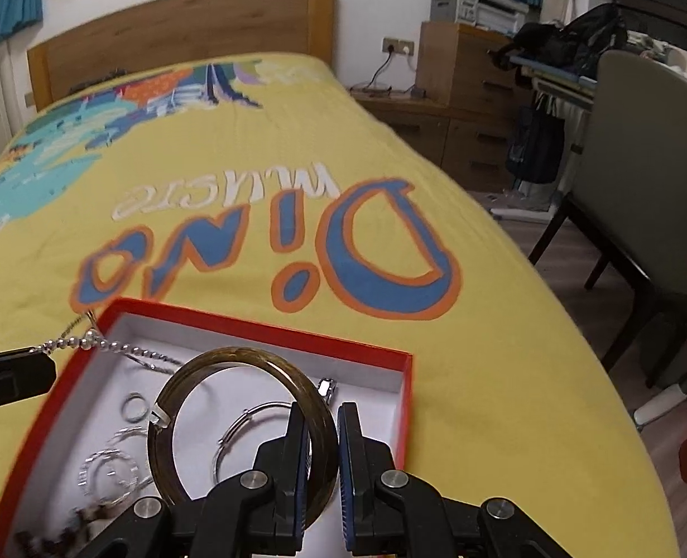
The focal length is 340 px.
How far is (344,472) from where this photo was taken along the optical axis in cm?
8.1

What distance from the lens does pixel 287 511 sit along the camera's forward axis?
0.065 m

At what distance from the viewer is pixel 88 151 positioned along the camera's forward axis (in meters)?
0.594

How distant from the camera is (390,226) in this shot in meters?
0.338

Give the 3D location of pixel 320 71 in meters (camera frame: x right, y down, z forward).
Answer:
(-0.073, -0.794, 1.135)

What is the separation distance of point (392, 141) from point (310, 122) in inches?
7.17

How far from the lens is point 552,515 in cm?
13.7

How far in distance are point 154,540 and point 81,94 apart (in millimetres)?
1675

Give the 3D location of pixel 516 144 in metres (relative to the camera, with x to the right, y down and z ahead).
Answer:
(0.758, -0.612, 1.299)

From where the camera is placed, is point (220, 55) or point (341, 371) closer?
point (341, 371)

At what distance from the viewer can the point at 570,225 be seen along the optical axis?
1510 mm

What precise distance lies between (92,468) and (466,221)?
1.367ft

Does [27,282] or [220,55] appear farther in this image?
[220,55]

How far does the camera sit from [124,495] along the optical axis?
0.443ft

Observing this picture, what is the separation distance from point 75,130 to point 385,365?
1217 mm

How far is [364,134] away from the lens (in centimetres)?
61.1

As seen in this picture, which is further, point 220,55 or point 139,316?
point 220,55

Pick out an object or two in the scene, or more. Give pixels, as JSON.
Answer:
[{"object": "dark brown bangle", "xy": [181, 390]}, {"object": "wooden headboard", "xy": [181, 38]}, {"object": "ring", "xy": [135, 407]}, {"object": "grey chair", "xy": [661, 178]}]
